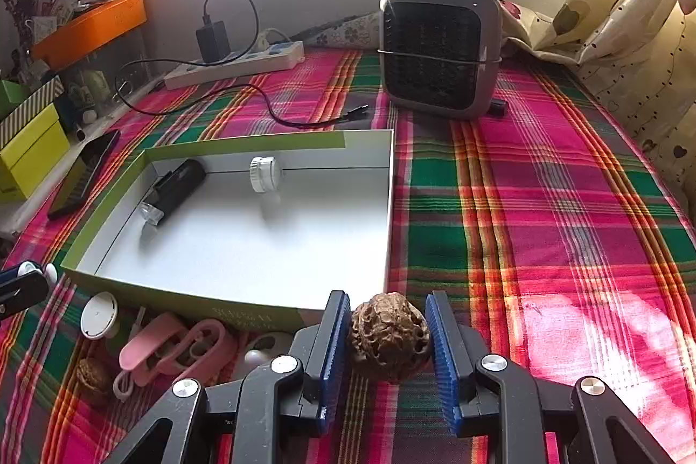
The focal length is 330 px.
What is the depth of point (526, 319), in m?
0.166
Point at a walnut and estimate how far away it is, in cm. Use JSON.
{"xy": [388, 338], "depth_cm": 9.7}
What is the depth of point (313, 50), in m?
0.507
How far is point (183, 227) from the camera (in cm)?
22.4
